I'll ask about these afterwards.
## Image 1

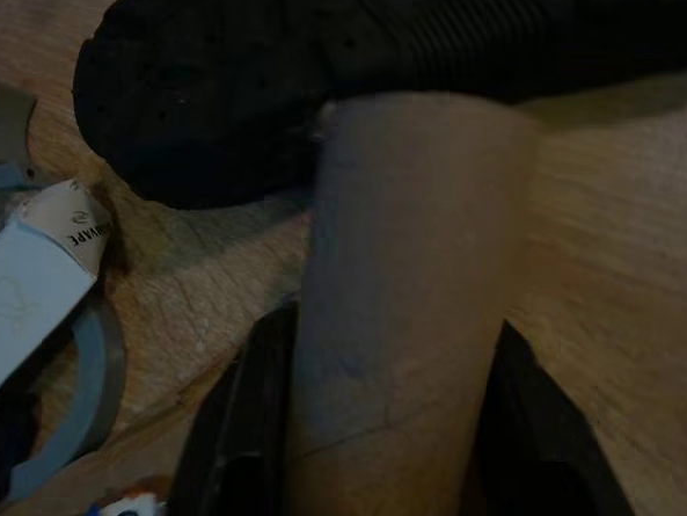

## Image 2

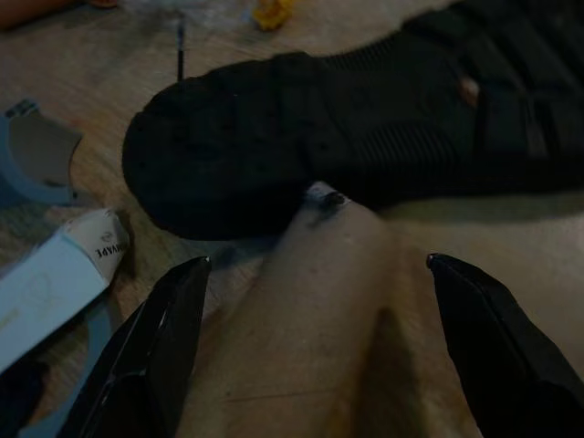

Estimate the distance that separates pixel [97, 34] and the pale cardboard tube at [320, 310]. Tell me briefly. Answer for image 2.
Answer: I get 10.9 in.
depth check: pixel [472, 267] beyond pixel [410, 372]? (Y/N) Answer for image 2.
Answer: N
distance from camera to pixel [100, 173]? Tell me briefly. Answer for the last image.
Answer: 7.5 in or so.
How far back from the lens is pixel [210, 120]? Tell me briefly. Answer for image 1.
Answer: 4.1 in or so.
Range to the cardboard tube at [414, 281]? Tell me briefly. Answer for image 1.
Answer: About 2.8 in from the camera.
